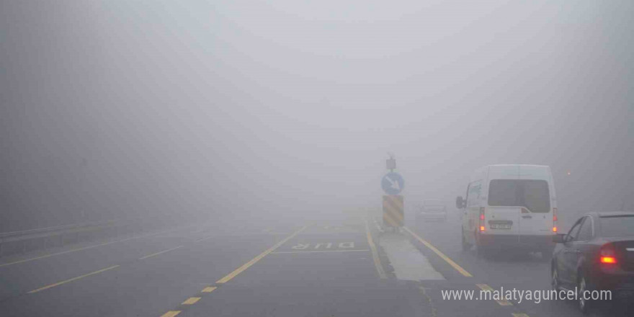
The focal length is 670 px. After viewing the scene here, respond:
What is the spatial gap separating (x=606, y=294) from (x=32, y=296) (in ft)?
33.0

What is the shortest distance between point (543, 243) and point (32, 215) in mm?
35593

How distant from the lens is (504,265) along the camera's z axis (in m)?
16.7

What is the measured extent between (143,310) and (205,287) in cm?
277

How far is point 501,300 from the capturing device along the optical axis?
1123cm

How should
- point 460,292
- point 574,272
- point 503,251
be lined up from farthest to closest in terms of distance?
1. point 503,251
2. point 460,292
3. point 574,272

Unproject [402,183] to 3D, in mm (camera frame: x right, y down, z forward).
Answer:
(3699, 1077, 29016)

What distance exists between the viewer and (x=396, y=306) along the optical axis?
10.8m

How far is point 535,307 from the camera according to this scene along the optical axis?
10.5 m

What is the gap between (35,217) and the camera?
141 ft

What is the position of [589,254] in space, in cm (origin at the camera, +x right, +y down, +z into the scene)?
(393, 139, 965)

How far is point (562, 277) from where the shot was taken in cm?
1120

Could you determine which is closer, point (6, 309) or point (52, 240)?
point (6, 309)

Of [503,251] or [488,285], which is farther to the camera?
[503,251]

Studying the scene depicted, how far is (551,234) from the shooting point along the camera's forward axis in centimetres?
1722

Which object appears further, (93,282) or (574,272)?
(93,282)

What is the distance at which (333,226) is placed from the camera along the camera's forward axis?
39094 mm

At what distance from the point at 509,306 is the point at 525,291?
1.75 metres

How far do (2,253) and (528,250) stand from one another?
59.3 feet

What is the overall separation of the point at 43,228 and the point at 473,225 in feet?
58.4

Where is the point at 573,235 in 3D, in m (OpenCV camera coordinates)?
(4.49, 1.36, 11.75)

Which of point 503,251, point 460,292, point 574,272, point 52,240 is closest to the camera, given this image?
point 574,272

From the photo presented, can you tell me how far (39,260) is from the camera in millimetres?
21562
